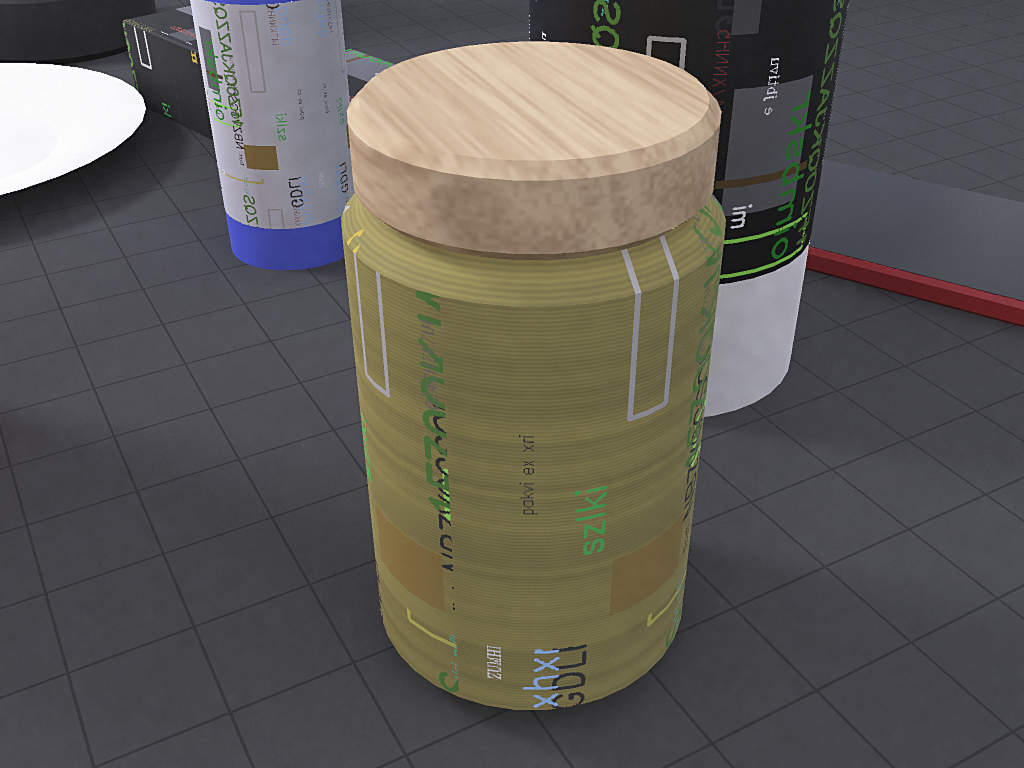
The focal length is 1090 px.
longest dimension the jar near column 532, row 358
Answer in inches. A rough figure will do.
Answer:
5
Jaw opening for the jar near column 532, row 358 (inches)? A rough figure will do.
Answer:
2
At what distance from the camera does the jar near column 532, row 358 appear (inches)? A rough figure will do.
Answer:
6
